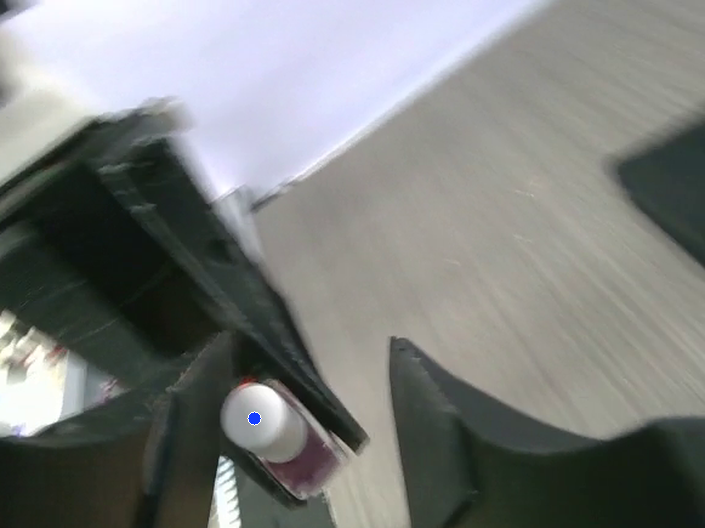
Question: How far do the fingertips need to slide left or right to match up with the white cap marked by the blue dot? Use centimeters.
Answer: 1.3 centimeters to the left

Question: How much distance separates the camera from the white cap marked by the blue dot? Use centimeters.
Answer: approx. 11.6 centimeters

